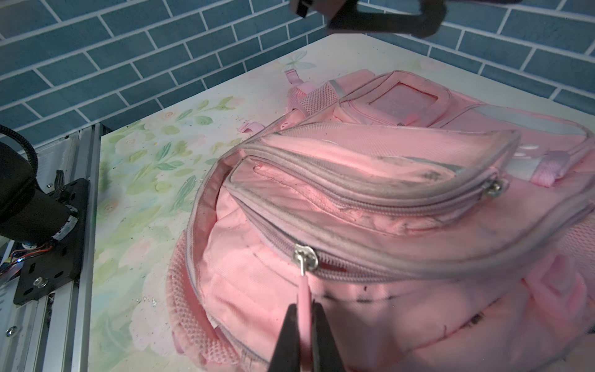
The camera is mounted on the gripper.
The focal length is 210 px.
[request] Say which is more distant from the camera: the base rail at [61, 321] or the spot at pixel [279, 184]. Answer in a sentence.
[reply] Of the base rail at [61, 321] and the spot at pixel [279, 184], the more distant from the viewpoint is the base rail at [61, 321].
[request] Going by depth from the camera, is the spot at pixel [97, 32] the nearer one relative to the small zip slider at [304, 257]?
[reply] Nope
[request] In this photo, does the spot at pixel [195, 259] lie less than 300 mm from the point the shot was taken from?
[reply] Yep
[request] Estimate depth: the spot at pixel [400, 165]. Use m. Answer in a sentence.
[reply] From where the picture was taken, the spot at pixel [400, 165] is about 0.131 m away.
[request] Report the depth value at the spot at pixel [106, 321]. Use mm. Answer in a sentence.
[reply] In this image, the depth of the spot at pixel [106, 321] is roughly 243 mm.
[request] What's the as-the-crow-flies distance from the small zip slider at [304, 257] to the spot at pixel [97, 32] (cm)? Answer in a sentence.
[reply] The actual distance between the small zip slider at [304, 257] and the spot at pixel [97, 32] is close to 62.7 cm.
